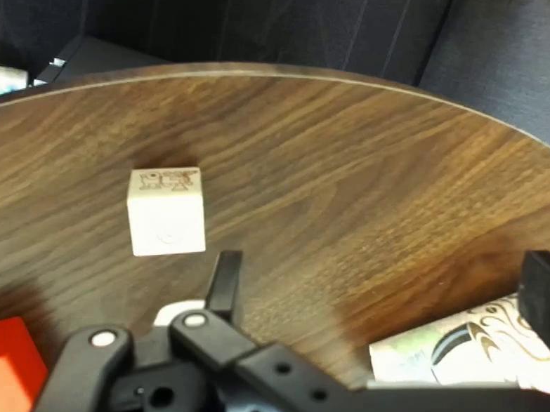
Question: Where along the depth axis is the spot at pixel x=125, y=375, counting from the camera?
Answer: 10.2 centimeters

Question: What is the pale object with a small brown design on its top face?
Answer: It is a white or cream-coloured cube.

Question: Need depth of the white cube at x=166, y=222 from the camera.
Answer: 21.9 centimeters

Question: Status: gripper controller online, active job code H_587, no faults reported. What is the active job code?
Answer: The active job code is H_587.

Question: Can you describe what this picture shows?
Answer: A black gripper reaches over a wood-grain table with a curved edge, on which there are a pale cube, a red-orange object and a light object with a printed pattern.

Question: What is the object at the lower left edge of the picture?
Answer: It is a bright red-orange object with flat sides, only partly in view.

